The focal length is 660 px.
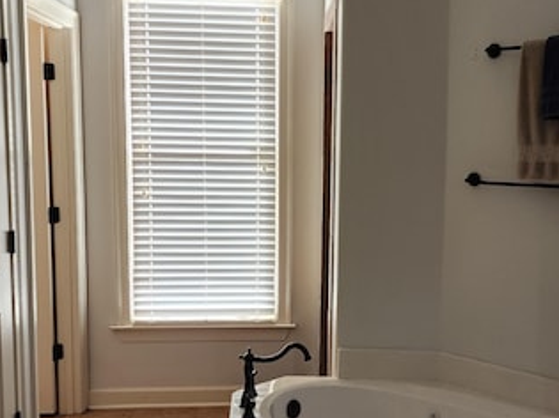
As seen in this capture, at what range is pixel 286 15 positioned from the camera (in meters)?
3.60

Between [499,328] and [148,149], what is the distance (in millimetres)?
2127

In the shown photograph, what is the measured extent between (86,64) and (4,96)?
1103 millimetres

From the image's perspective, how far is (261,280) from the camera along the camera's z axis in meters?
3.76

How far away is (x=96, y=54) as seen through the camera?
366 centimetres

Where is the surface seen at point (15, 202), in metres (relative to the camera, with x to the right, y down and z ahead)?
(-1.06, -0.02, 2.72)

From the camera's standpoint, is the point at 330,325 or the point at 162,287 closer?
the point at 330,325

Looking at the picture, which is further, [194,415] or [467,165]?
[194,415]

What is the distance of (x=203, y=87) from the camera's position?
366 cm

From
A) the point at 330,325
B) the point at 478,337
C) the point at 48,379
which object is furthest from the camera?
the point at 48,379

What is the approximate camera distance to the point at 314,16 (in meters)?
3.62

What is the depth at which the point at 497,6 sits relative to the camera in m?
2.47

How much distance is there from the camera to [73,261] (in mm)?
3590

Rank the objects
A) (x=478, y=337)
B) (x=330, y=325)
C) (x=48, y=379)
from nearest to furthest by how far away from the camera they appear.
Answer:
(x=478, y=337) < (x=330, y=325) < (x=48, y=379)

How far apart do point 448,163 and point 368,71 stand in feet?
1.63

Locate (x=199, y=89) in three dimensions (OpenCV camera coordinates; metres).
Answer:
(-0.43, -0.66, 3.66)

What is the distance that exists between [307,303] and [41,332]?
1458 millimetres

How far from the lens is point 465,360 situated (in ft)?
8.62

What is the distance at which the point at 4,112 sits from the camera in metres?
2.61

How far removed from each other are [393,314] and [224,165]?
4.69 ft

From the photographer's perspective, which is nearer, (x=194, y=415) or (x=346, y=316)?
(x=346, y=316)

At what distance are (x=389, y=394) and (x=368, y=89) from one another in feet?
4.02

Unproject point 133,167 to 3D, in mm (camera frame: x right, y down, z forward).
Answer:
(-798, -229, 3696)
